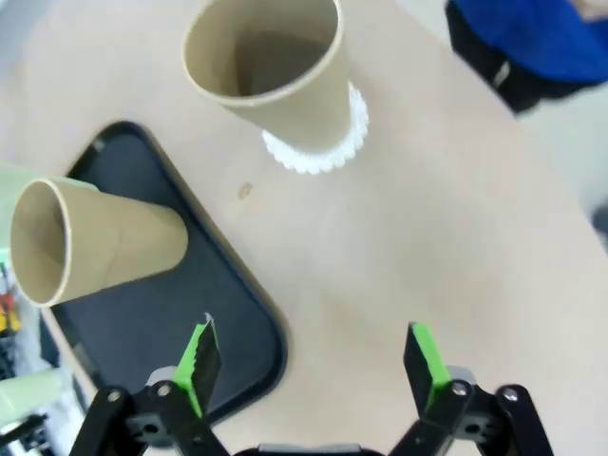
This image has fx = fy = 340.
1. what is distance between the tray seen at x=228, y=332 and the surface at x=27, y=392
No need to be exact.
around 53 cm
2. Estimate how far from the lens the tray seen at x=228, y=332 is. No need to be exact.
around 31 cm
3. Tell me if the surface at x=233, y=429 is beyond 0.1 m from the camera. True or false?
true
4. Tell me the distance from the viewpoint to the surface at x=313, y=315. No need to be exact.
around 30 cm
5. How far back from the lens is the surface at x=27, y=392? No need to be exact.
around 46 cm
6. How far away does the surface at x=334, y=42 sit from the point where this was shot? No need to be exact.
around 14 cm
